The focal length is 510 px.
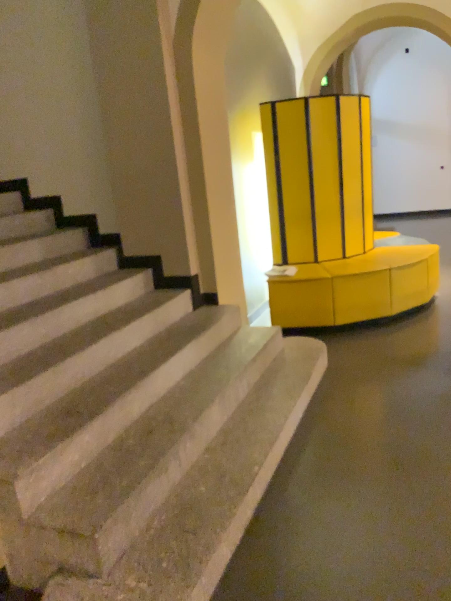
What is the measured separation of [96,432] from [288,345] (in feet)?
5.90

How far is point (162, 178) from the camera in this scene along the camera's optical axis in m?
3.43

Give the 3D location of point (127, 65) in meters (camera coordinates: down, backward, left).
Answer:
(-1.49, -3.31, 0.64)

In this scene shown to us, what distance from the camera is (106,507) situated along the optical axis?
5.81ft

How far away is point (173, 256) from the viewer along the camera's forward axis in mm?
3600

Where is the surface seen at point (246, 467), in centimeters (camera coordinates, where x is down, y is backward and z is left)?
(75, -220, -10)

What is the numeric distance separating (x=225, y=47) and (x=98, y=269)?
6.68 feet

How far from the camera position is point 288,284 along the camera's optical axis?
412 cm

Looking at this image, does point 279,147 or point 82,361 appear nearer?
point 82,361

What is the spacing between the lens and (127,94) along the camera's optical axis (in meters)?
3.36

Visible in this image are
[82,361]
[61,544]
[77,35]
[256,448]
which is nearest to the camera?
[61,544]

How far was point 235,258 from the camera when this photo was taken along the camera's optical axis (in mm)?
3969

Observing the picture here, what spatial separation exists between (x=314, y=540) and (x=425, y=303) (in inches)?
124

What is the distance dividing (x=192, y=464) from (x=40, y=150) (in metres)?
2.82

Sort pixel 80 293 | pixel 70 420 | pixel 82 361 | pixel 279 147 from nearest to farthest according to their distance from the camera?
pixel 70 420 < pixel 82 361 < pixel 80 293 < pixel 279 147

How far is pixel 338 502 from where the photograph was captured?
2.11 m

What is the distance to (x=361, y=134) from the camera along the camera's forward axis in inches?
179

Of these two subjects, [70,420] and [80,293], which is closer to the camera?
[70,420]

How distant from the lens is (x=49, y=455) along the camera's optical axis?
6.12 ft

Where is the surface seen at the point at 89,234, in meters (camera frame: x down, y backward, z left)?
(-0.45, -3.85, 1.03)

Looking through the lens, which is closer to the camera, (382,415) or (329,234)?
(382,415)

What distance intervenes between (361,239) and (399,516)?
123 inches

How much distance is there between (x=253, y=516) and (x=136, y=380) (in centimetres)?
86
